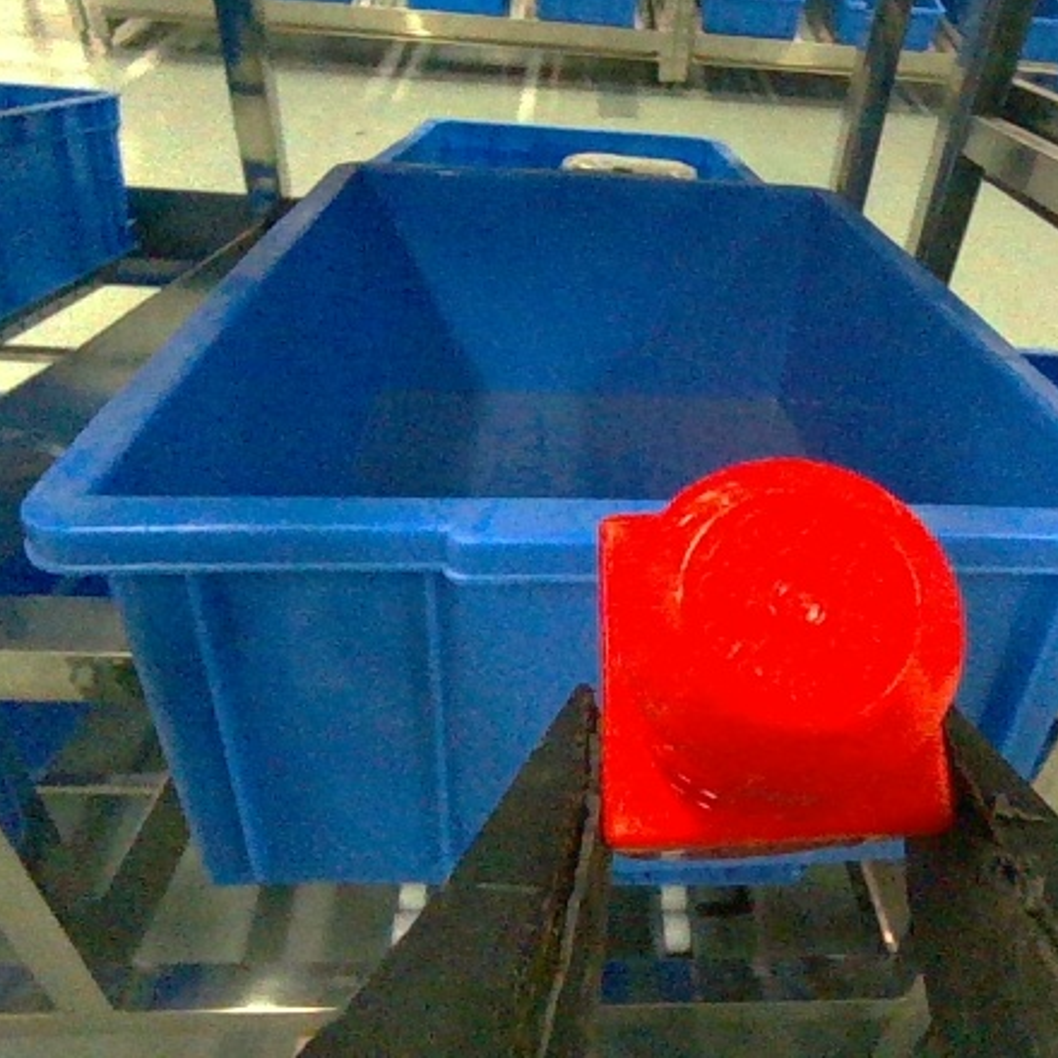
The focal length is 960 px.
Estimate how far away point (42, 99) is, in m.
1.001
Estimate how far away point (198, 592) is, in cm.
26.7
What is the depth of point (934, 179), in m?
1.059
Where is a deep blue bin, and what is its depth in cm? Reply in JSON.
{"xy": [354, 590], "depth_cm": 27.6}
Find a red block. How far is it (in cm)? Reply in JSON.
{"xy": [782, 611], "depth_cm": 7.4}
